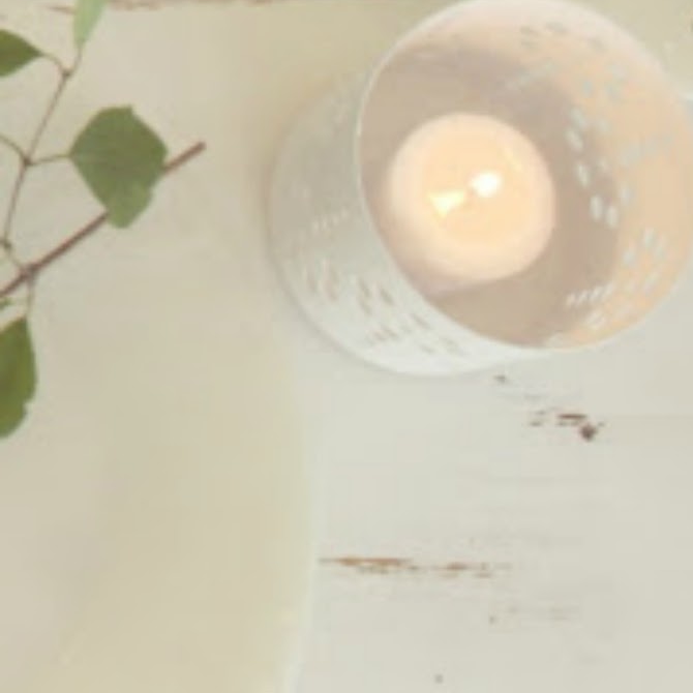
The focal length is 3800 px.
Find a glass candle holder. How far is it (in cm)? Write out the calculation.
Position in the image: (490, 191)
Endpoints: (281, 268), (689, 119)
Size in pixels = sqrt((689 - 281)^2 + (268 - 119)^2) = 434 px
True size ≈ 9.4 cm
Distance from the camera = focal length * true size / size in pixels = 3800 * 9.4 / 434 = 82.3 cm
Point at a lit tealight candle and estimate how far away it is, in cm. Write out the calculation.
Position in the image: (466, 202)
Endpoints: (399, 260), (533, 145)
Size in pixels = sqrt((533 - 399)^2 + (260 - 145)^2) = 177 px
True size ≈ 3.8 cm
Distance from the camera = focal length * true size / size in pixels = 3800 * 3.8 / 177 = 81.6 cm
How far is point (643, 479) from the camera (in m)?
0.862
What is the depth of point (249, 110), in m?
0.854
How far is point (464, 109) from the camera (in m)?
0.836
